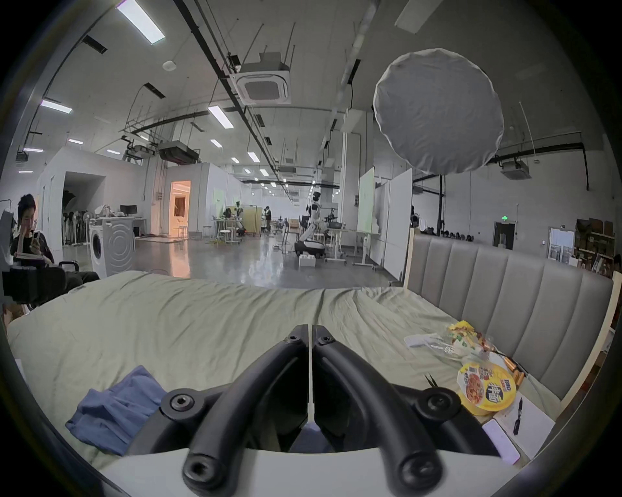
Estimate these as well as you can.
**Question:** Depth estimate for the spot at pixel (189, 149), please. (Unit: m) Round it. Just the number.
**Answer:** 5.3

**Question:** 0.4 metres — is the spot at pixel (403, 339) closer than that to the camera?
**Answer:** no

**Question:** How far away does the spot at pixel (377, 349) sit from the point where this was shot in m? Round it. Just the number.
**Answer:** 0.5

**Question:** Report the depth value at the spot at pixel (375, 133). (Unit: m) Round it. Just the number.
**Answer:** 6.1

